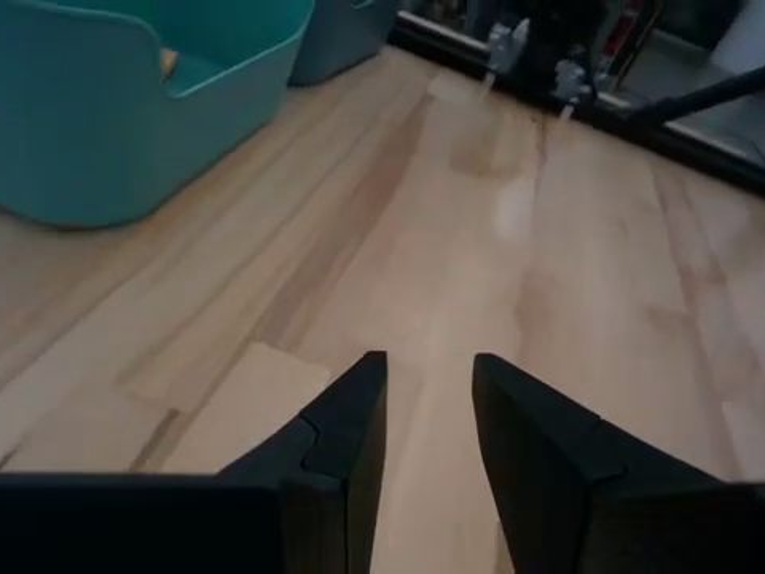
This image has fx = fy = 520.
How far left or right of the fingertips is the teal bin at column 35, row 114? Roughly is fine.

Left: 16 cm

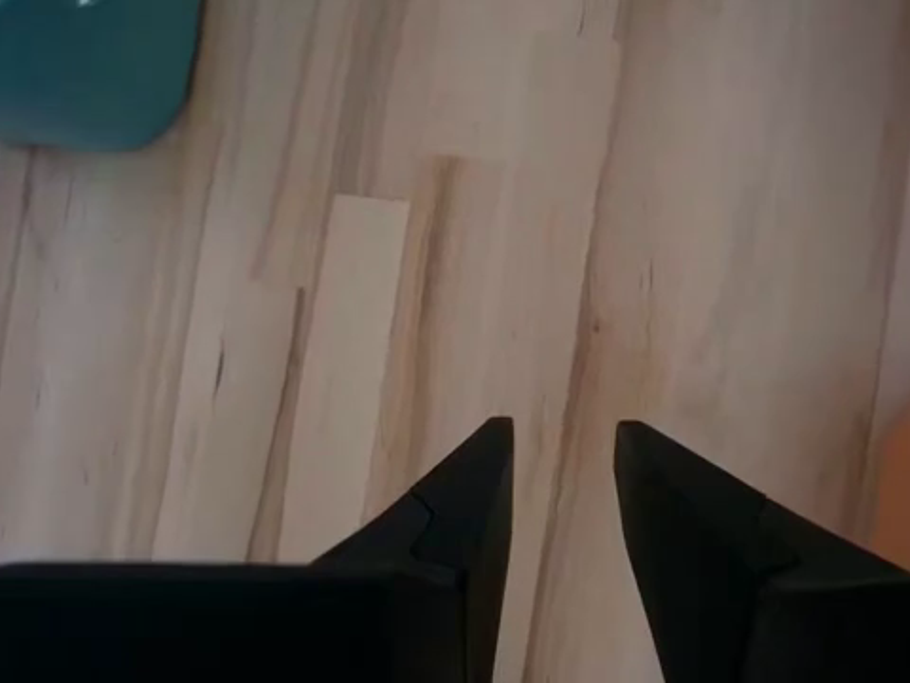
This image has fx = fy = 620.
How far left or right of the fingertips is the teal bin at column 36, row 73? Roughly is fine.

Left: 20 cm

